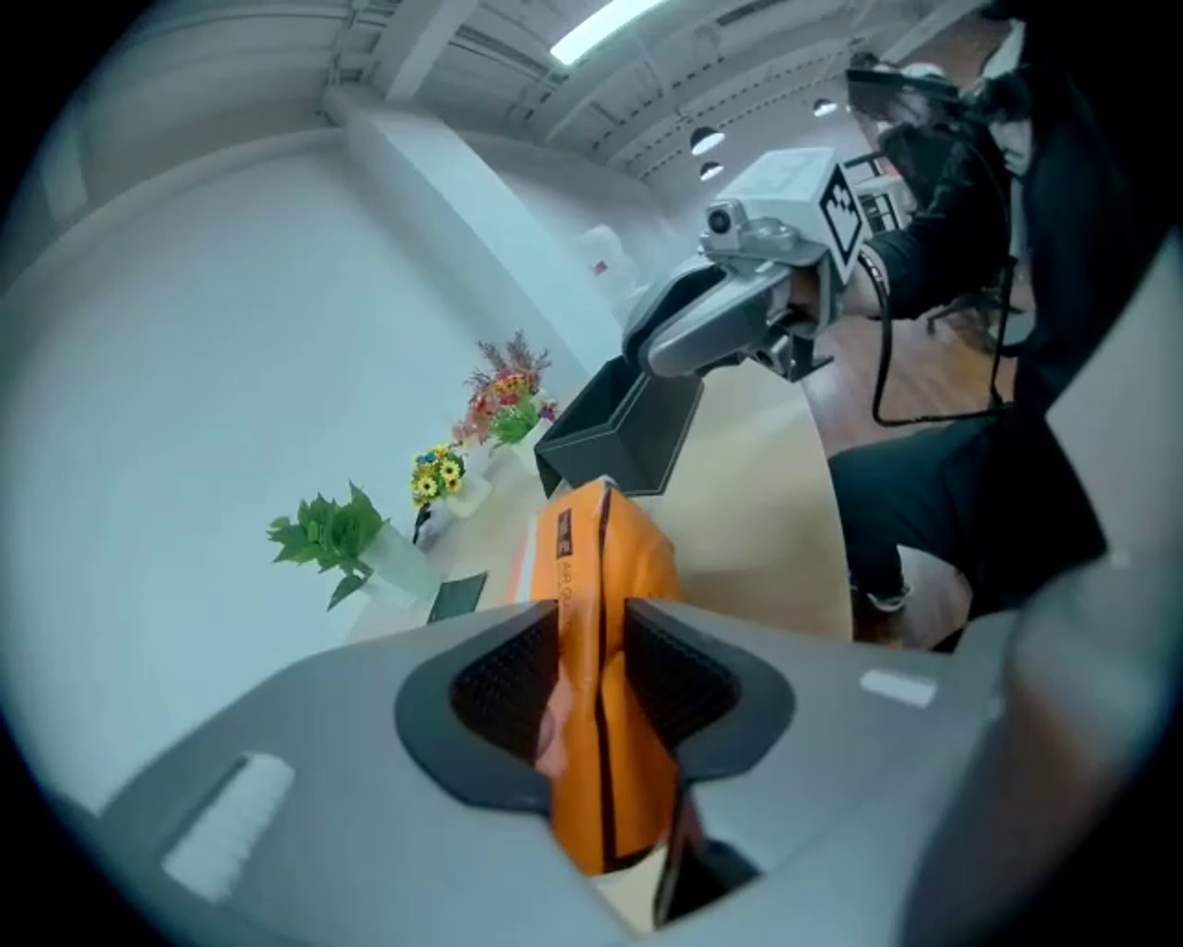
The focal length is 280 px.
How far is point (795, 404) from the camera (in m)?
0.244
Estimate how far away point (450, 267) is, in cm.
104.1
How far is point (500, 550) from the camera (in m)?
0.399
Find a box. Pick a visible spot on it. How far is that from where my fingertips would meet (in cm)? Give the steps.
Where the fingertips would meet: at (609, 596), depth ≈ 11.0 cm
Box: at (625, 426), depth ≈ 24.5 cm
Ahead = object depth - fingertip depth = 24.5 - 11.0 = 13.5 cm
Right of the fingertips ≈ 2.3 cm
Down from the fingertips ≈ -9.1 cm
Straight-line distance = √(ahead² + right² + down²) = √(13.5² + 2.3² + (-9.1)²) = 16.4 cm
